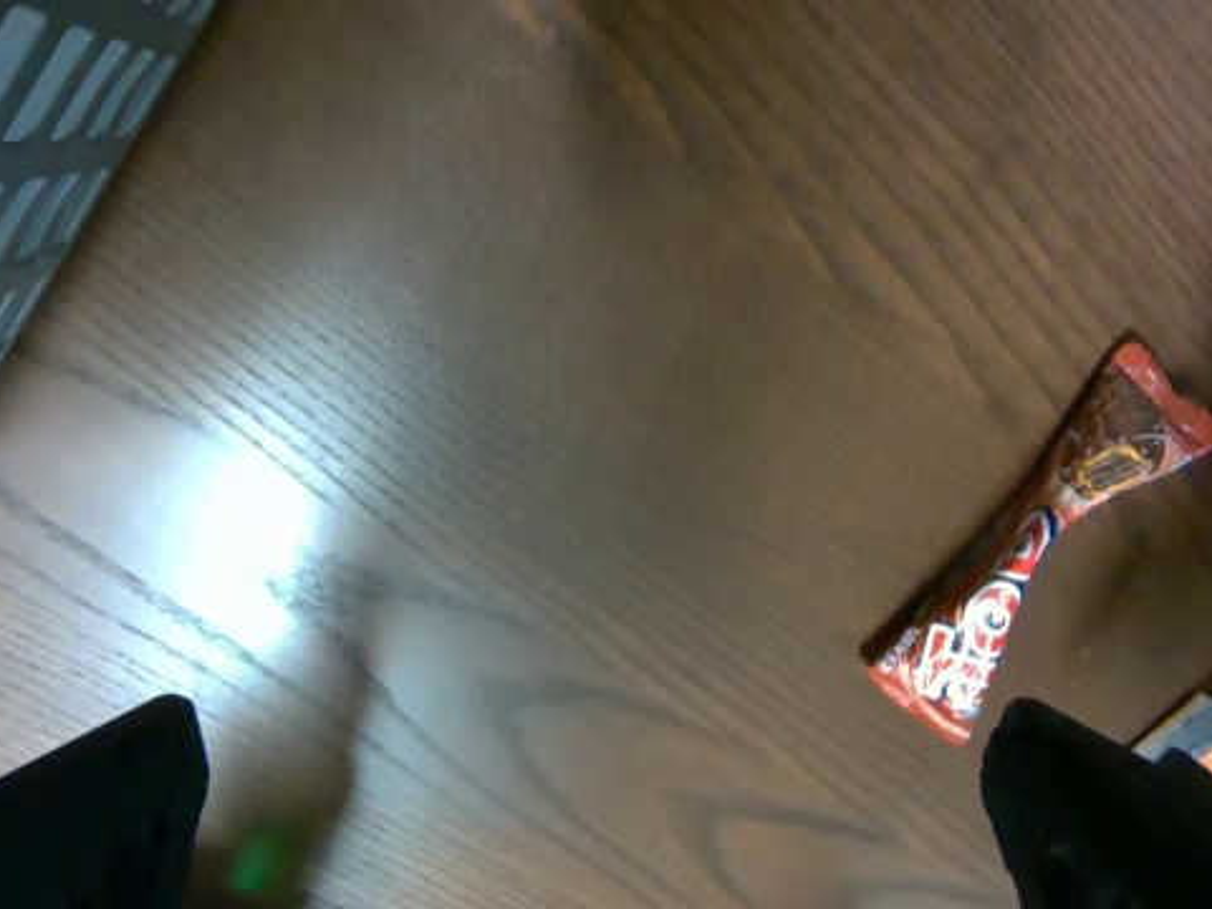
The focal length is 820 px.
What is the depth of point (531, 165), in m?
0.286
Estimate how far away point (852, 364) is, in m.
0.324
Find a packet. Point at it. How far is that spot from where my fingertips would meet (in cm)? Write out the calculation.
Where the fingertips would meet: at (582, 746), depth ≈ 9.5 cm
Packet: at (1132, 430), depth ≈ 32.8 cm
Ahead = object depth - fingertip depth = 32.8 - 9.5 = 23.3 cm
Right of the fingertips ≈ 21.9 cm
Down from the fingertips ≈ -4.4 cm
Distance = sqrt(ahead^2 + right^2 + down^2) = sqrt(23.3^2 + 21.9^2 + (-4.4)^2) = 32.3 cm
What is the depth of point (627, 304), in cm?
30.5
